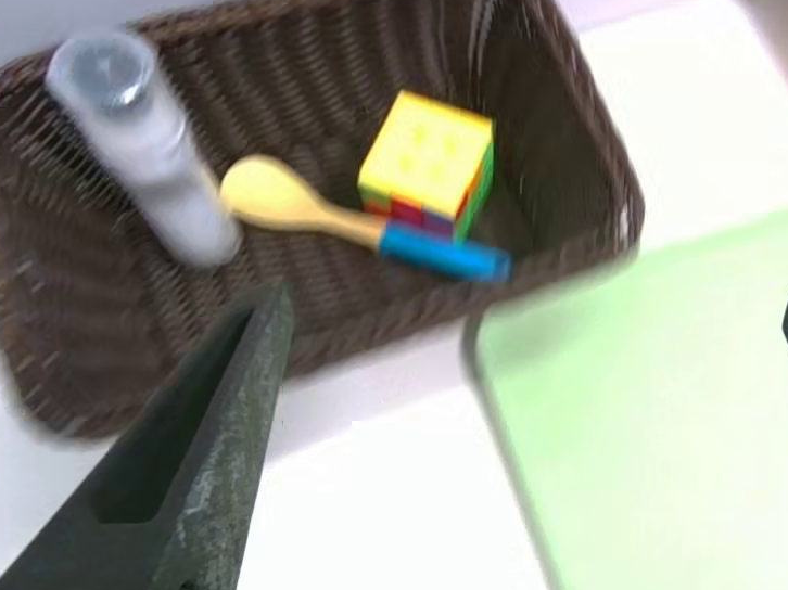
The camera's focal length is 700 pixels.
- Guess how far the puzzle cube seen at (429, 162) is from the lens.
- Looks like 37.0 cm.
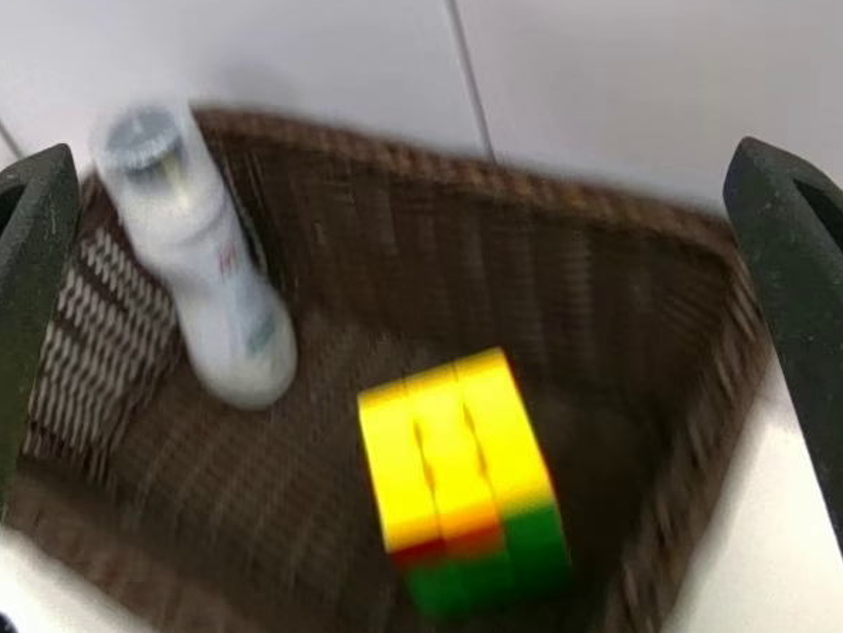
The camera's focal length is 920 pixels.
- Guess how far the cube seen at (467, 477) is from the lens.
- Looks like 29.5 cm.
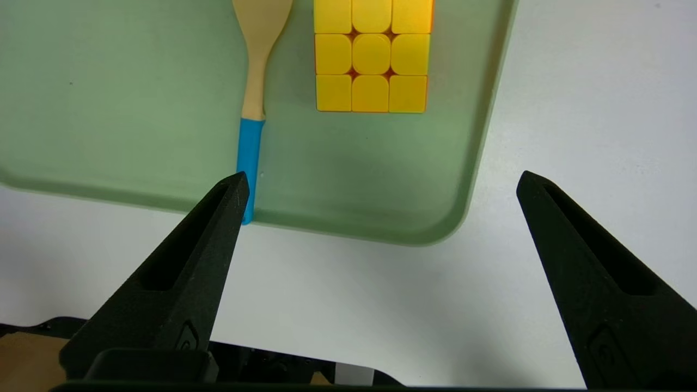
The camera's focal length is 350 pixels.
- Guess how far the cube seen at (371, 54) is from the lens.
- Looks like 16.9 cm.
